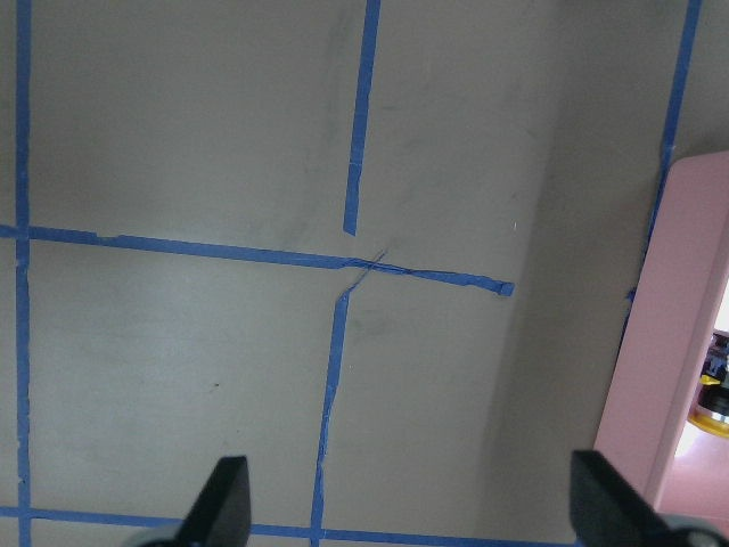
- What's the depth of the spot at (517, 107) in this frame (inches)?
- The camera is 15.5 inches from the spot at (517, 107).
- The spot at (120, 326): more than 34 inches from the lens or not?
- No.
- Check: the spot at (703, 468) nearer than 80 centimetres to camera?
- Yes.
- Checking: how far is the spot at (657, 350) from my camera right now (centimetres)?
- Close to 38.3 centimetres.
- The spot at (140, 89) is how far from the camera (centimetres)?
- The spot at (140, 89) sits about 37.9 centimetres away.
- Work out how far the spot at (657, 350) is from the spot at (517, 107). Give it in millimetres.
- About 205 millimetres, straight-line.
